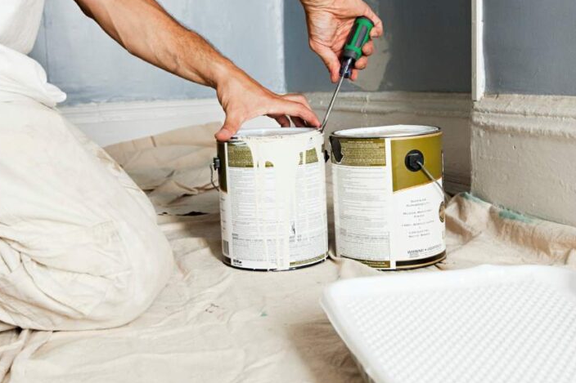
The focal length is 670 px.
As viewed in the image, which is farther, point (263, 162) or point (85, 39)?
point (85, 39)

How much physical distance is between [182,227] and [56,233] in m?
0.54

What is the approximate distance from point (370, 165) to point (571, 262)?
1.09ft

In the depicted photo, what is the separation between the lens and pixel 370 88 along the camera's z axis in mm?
1808

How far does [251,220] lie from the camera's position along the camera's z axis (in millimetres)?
1046

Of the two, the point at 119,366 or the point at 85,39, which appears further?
the point at 85,39

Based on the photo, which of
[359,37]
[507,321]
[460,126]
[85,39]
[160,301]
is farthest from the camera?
[85,39]

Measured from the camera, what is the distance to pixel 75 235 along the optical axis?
86 cm

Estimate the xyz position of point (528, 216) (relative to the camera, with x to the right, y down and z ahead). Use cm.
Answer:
(41, 4, 117)

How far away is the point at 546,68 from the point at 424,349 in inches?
26.0

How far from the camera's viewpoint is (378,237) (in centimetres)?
103

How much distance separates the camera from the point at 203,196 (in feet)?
5.44

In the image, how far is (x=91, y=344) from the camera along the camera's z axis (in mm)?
839

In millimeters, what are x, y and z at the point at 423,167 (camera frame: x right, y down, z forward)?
(204, -36, 1020)

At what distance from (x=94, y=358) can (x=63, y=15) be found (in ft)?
4.98

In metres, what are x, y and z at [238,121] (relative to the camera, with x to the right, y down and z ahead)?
(-0.08, -0.11, 1.07)

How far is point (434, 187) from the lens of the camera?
3.43ft

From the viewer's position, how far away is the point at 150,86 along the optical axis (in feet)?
7.17

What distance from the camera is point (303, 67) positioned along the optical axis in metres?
2.19

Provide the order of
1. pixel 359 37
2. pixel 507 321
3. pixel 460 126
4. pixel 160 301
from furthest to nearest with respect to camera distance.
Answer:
pixel 460 126 → pixel 359 37 → pixel 160 301 → pixel 507 321

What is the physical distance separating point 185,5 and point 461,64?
107 cm

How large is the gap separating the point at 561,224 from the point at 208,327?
599 millimetres

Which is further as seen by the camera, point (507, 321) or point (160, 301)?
point (160, 301)
